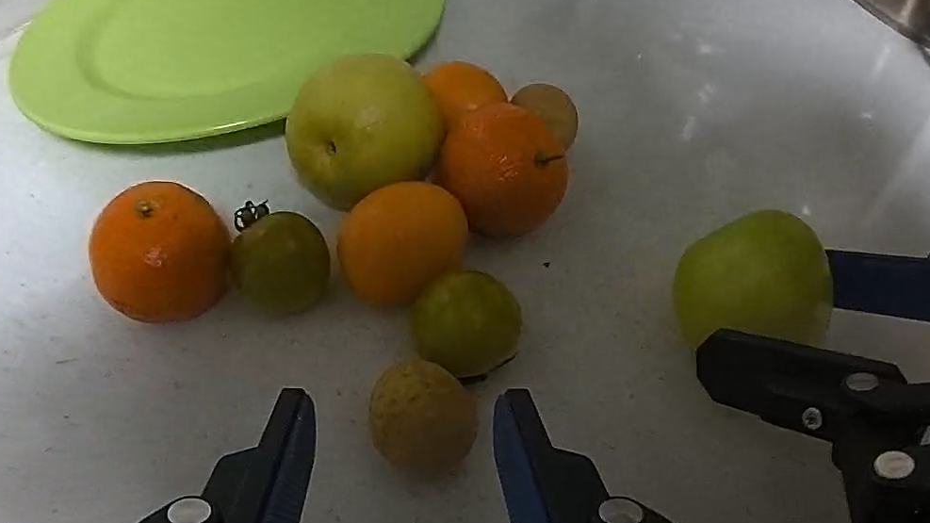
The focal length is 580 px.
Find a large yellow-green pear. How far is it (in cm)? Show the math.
Position in the image: (364, 127)
Edge pixels: (289, 156), (433, 97)
Span in pixels = sqrt((433 - 289)^2 + (156 - 97)^2) = 156 px
True span ≈ 4.7 cm
Depth = focal length * true span / span in pixels = 580 * 4.7 / 156 = 17.5 cm
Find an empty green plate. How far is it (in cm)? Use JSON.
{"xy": [223, 30], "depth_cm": 25.4}
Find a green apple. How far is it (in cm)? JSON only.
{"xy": [756, 281], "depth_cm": 12.7}
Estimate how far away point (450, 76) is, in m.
0.195
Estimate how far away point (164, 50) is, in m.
0.245
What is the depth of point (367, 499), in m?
0.135
